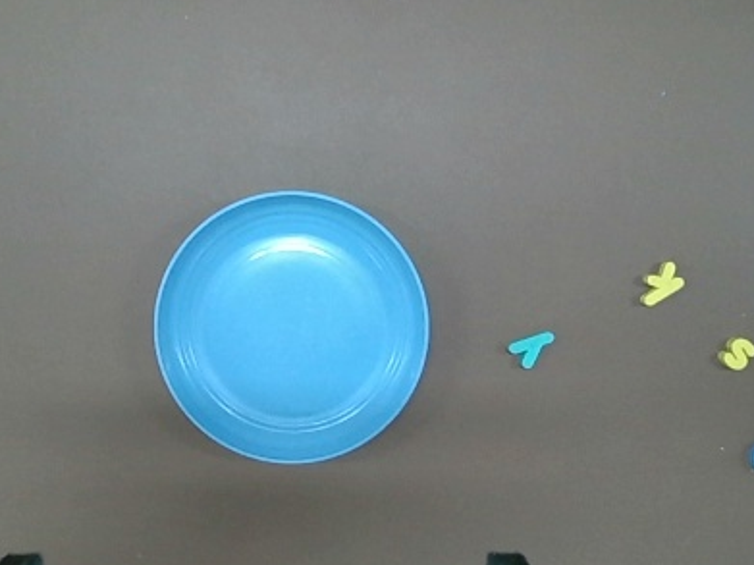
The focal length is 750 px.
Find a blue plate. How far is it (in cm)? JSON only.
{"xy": [294, 307], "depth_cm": 55.6}
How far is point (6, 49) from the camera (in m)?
0.55
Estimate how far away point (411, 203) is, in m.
0.56
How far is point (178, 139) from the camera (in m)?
0.55
